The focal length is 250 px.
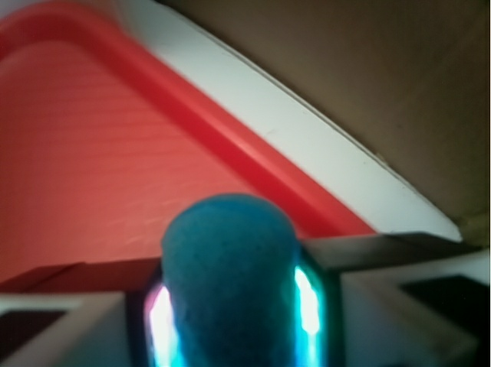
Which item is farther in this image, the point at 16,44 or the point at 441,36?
the point at 16,44

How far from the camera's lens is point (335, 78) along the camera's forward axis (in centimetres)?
13.2

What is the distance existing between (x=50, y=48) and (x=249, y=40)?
4.76 inches

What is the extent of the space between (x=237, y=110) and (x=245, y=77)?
0.081ft

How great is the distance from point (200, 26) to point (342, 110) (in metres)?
0.105

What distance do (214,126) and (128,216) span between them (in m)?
0.061

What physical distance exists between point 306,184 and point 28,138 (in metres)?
0.147

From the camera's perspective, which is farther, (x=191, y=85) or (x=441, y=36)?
(x=191, y=85)

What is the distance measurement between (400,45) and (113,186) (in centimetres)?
14.4

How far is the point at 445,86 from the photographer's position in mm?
97

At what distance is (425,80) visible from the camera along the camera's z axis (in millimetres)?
101

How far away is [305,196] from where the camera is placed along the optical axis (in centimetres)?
11.7

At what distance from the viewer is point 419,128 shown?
0.119 metres

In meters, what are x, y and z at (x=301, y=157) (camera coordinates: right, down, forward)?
(0.038, -0.017, 0.140)

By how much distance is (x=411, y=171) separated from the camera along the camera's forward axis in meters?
0.138

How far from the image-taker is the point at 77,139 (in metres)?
0.129

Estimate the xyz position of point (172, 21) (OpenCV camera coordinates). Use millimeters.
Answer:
(-39, -107, 158)

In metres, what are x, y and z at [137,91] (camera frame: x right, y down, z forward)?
(-0.053, -0.053, 0.137)

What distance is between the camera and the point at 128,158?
0.129 meters

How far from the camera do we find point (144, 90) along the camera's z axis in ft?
0.443
